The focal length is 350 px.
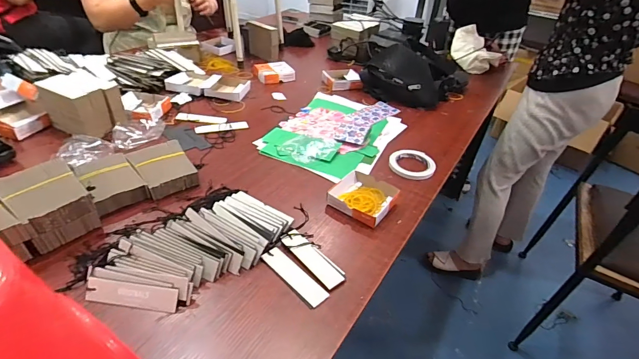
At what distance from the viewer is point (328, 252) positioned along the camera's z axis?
0.594 metres

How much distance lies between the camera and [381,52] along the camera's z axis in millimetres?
1309

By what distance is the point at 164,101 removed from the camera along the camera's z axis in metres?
0.937

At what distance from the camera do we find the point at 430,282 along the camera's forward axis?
57.50 inches

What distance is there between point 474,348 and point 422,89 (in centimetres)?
93.1

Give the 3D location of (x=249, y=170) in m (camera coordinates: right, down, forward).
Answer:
(-0.150, -0.019, 0.768)

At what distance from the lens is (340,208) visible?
2.238ft

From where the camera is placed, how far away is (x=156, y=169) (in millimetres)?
693

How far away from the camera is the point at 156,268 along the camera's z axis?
0.518 metres

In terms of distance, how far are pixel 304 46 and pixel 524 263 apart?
4.728 ft

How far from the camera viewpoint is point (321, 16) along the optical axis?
1.707 meters

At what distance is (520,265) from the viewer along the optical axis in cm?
165.9

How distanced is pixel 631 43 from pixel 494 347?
106.4 cm

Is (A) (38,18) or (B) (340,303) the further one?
(A) (38,18)

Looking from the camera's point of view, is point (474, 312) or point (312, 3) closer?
point (474, 312)

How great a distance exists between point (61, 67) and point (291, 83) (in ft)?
2.112

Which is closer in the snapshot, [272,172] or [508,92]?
[272,172]

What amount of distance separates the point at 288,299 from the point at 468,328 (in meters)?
1.063

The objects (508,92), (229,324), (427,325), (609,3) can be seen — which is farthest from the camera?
(508,92)

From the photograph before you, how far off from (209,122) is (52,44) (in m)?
1.815

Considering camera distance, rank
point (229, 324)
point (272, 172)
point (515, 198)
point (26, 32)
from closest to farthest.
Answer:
point (229, 324), point (272, 172), point (515, 198), point (26, 32)

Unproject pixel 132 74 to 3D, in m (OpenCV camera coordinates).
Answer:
(-0.512, -0.288, 0.996)

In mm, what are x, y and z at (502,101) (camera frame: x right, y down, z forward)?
(1325, -562, 2520)
